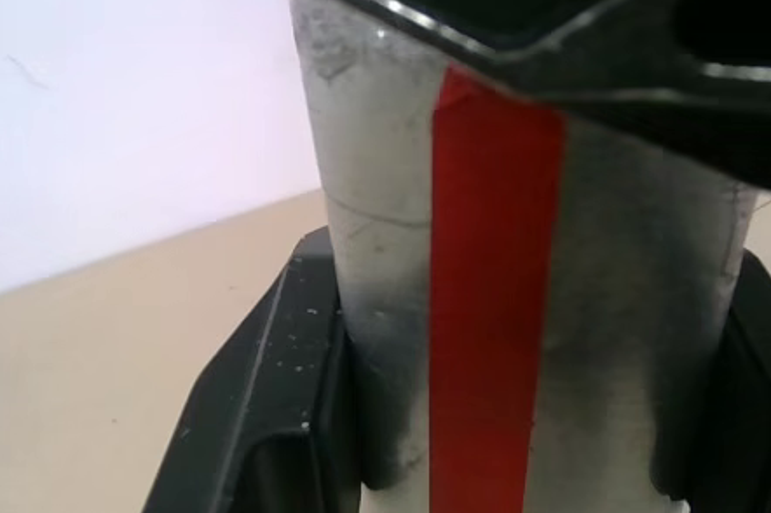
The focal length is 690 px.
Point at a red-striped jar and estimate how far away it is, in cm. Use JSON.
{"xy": [492, 353], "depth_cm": 6.2}
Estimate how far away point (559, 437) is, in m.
0.066
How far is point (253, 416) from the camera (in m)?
0.060
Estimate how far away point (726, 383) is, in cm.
6.9
